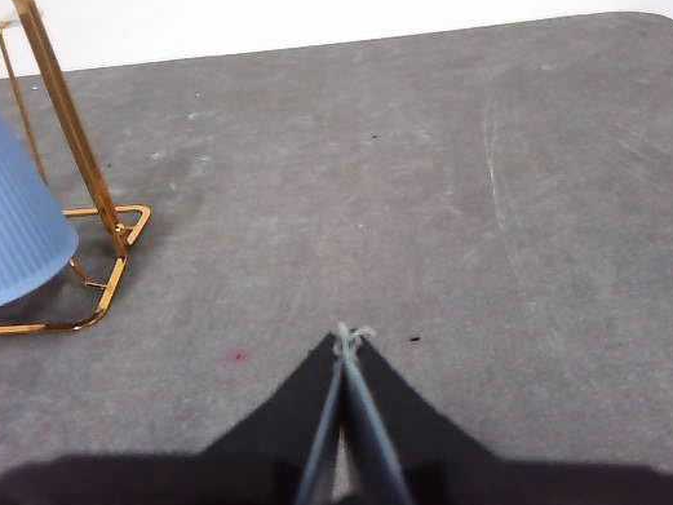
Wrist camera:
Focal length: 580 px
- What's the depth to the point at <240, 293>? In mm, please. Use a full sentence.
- The point at <240, 293> sits 333 mm from the camera.
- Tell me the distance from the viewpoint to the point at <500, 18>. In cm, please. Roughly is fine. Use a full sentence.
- The distance from the camera to the point at <500, 18> is 70 cm.
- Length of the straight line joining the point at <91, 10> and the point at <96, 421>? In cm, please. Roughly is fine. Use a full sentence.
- In the real scene, the point at <91, 10> and the point at <96, 421> are separated by 57 cm, point to point.
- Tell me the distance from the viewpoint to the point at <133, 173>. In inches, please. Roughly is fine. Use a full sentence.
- The camera sees the point at <133, 173> at a depth of 19 in.
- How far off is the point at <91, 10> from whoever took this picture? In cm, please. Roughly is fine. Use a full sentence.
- The camera is separated from the point at <91, 10> by 68 cm.
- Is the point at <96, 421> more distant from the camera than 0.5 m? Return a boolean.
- False
